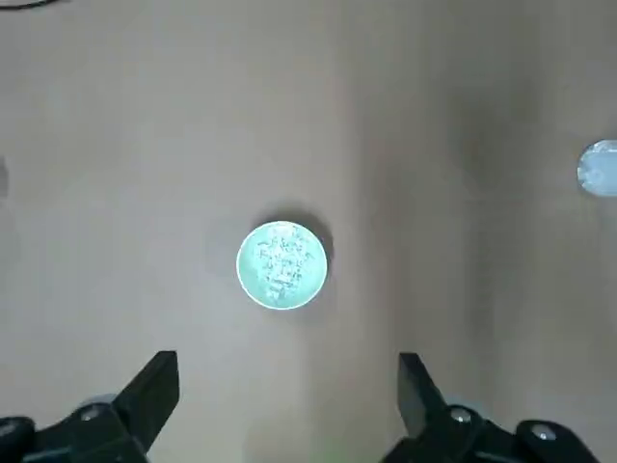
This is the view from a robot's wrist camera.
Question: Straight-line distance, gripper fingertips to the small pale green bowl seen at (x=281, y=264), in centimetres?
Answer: 43.9

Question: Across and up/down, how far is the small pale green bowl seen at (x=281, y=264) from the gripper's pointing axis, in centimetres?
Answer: left: 4.4 / down: 4.9

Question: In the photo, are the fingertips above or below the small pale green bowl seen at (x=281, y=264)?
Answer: below

